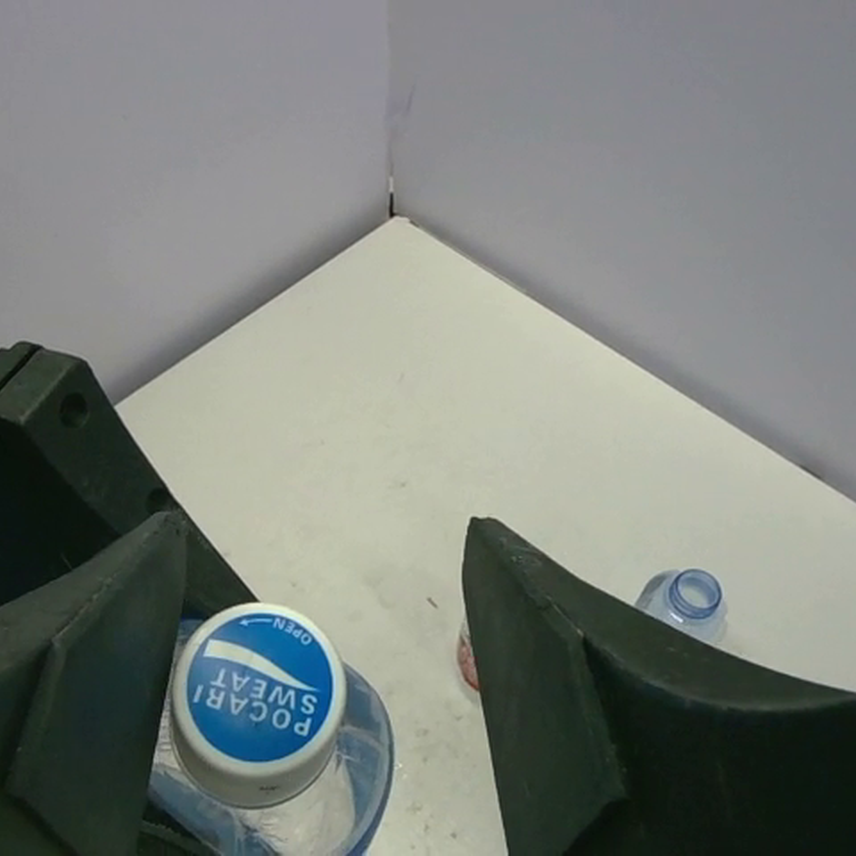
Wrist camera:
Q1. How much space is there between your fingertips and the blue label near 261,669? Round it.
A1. 0.03 m

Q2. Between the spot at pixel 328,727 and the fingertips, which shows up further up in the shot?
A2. the fingertips

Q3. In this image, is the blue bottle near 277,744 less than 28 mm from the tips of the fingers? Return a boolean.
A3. false

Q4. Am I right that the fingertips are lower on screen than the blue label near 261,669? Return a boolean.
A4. false

